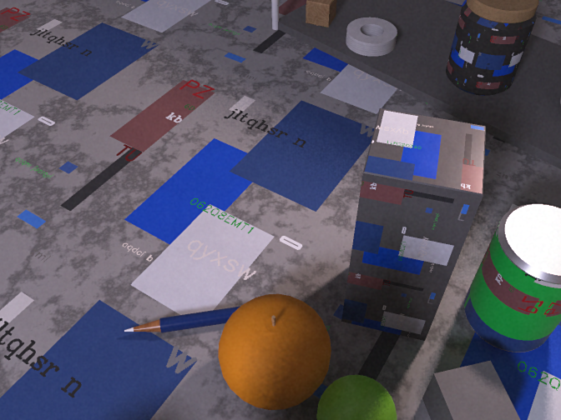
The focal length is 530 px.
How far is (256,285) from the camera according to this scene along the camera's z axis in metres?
0.488

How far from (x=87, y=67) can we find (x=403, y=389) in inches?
22.37

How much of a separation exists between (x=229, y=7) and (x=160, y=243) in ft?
1.509

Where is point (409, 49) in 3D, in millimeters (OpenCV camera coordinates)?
(176, -219, 722)

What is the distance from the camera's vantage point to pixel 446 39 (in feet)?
2.421

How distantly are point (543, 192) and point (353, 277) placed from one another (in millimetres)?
281

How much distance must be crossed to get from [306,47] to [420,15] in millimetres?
183

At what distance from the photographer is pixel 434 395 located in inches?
15.28

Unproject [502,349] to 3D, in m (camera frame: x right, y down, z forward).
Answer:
(0.185, 0.116, 0.437)

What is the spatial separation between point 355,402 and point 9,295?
1.056 feet

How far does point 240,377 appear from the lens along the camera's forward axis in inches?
14.56

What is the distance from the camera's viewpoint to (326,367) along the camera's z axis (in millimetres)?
387

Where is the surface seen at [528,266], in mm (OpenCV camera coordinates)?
(173, 39, 365)

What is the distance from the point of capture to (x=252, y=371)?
36.5 cm

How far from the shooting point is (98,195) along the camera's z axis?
0.565 metres

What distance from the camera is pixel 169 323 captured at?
0.450 m

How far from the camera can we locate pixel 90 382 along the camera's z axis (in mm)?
431
